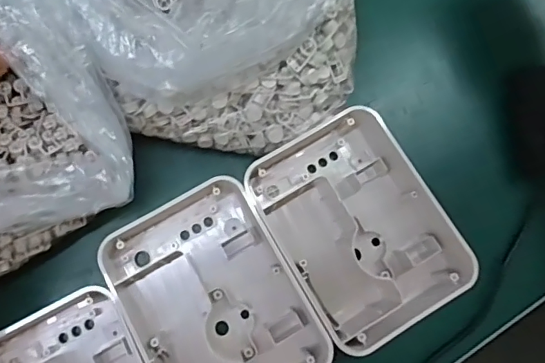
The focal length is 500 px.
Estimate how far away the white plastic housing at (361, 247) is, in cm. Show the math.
Edge pixels: (307, 133), (418, 322)
Real size ≈ 14.0 cm
Size in the image = √((418 - 307)² + (322 - 133)²) = 219 px
Depth = focal length × real size / size in the image = 500 × 14.0 / 219 = 32.0 cm
